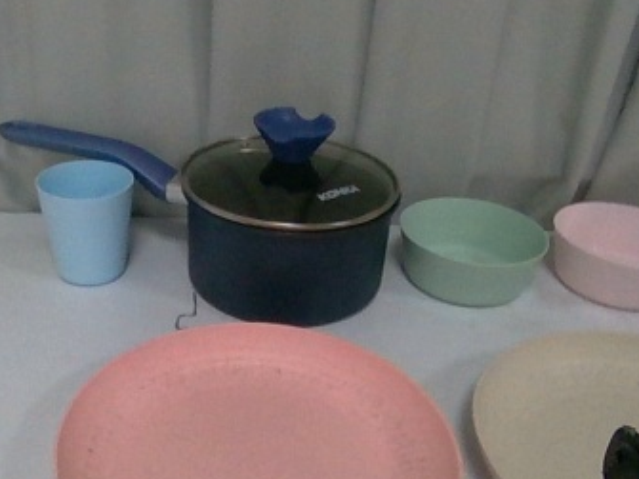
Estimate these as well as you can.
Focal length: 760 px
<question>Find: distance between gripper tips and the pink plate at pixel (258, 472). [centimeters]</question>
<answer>35.8 centimeters</answer>
